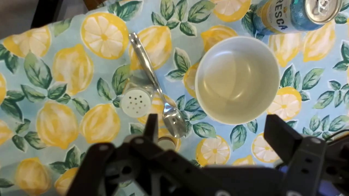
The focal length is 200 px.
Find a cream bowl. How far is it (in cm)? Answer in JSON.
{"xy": [237, 82], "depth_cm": 37.9}
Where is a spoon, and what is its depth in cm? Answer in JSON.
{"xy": [147, 62], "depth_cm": 35.1}
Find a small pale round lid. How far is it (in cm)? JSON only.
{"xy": [166, 143], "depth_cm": 38.8}
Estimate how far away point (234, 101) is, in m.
0.383
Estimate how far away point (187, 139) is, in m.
0.401
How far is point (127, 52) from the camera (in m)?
0.347
